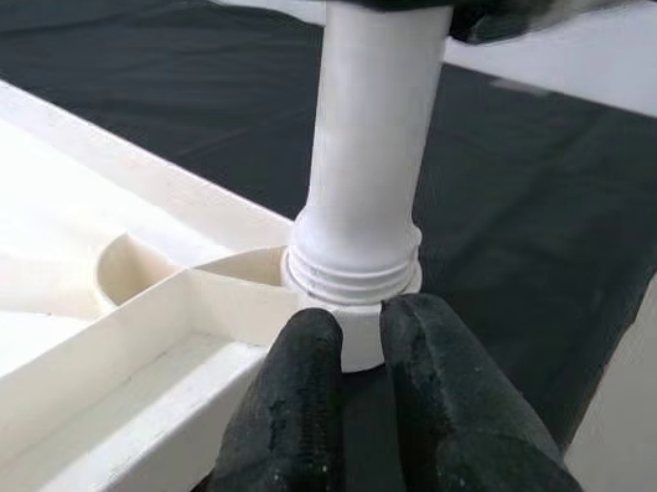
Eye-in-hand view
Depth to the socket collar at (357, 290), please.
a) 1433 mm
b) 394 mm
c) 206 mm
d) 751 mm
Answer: c
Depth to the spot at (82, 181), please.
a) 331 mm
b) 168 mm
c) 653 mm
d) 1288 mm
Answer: a
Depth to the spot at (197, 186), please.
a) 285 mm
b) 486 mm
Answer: a
